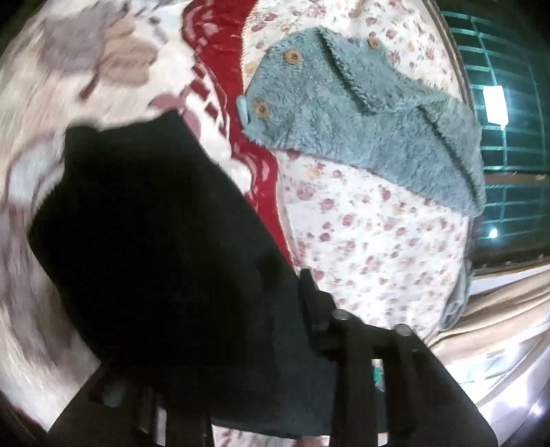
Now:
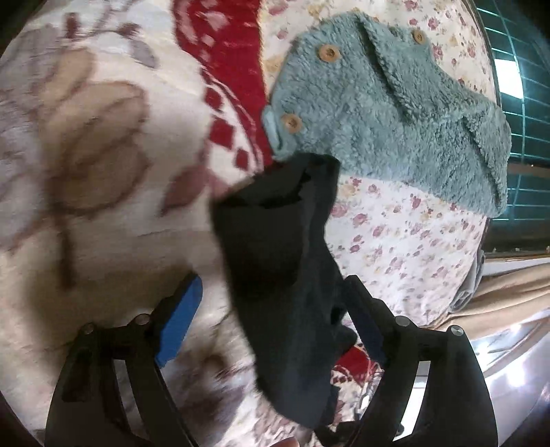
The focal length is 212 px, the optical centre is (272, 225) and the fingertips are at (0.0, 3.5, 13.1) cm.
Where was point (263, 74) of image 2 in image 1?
[242, 74]
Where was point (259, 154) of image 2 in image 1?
[227, 117]
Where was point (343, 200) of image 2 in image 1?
[308, 183]
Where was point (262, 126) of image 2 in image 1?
[235, 106]
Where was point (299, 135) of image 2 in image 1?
[266, 119]
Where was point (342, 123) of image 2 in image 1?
[302, 108]
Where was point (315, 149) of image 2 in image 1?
[279, 129]
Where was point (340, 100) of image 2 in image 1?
[301, 91]
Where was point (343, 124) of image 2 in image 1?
[303, 109]
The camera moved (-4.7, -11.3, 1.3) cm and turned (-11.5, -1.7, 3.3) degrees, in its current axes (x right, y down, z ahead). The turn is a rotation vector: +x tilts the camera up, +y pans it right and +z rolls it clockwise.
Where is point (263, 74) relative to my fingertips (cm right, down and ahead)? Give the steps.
Match in image 1: (242, 74)
Lens distortion: too large to triangulate
Depth by eye: about 22.3 cm
Right of the camera: about -1.1 cm
Down from the camera: about -19.5 cm
Offset = (right, down, depth) - fingertips = (-1.1, -19.5, 22.3) - (0.0, 3.5, 13.1) = (-1.1, -23.0, 9.2) cm
If I closed now, would that point be between the fingertips? no
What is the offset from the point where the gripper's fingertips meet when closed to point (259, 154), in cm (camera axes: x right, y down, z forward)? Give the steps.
Match in image 1: (227, 117)
Lens distortion: too large to triangulate
Depth by eye: about 20.5 cm
Right of the camera: about -1.3 cm
Down from the camera: about -7.1 cm
Offset = (right, down, depth) - fingertips = (-1.3, -7.1, 20.5) - (0.0, 3.5, 13.1) = (-1.3, -10.6, 7.4) cm
If I closed now, would that point be between the fingertips? no
